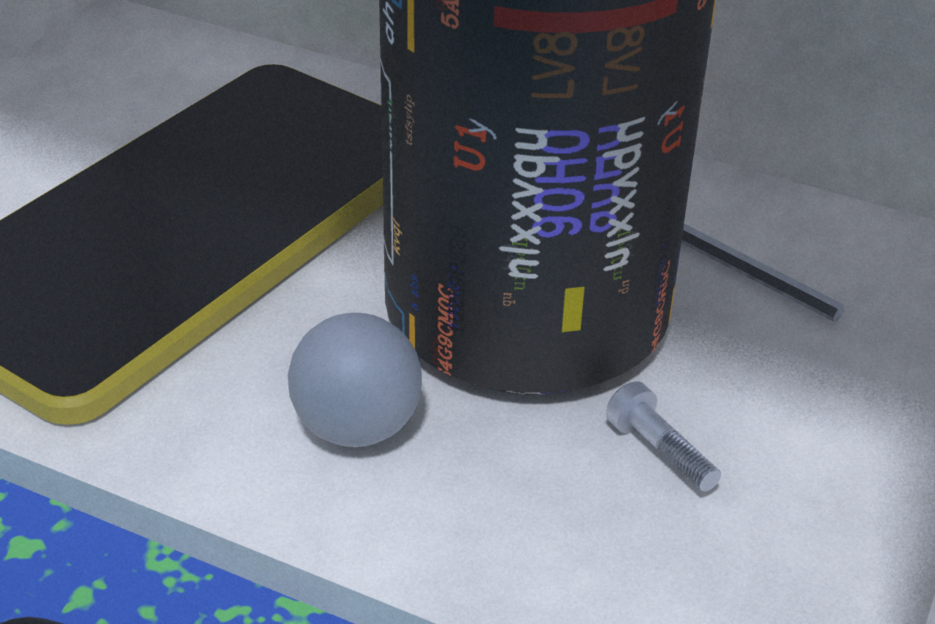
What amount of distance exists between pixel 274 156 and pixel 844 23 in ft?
0.501

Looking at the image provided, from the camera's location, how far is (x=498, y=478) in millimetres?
318

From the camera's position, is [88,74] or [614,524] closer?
[614,524]

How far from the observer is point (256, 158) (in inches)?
15.57

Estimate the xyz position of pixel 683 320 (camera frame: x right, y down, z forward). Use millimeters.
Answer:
(53, 2, 360)

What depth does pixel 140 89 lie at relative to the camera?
0.437 meters

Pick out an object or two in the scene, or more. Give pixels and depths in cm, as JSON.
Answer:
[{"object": "bolt", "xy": [644, 419], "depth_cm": 32.1}]

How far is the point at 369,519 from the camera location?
30.8 cm

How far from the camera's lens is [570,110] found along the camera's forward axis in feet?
0.927

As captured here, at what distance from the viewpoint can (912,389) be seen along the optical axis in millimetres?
343

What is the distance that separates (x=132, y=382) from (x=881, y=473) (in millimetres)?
168

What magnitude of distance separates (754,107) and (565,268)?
0.385 feet

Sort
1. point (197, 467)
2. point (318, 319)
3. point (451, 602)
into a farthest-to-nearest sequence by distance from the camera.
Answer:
point (318, 319), point (197, 467), point (451, 602)

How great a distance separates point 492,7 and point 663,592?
12.0 cm

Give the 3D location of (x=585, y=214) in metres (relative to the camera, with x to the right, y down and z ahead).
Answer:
(0.024, -0.020, 0.300)

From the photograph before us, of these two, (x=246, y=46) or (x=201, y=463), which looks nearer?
(x=201, y=463)

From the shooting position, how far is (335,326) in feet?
1.022

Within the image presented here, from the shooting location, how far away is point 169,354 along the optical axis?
0.340 metres
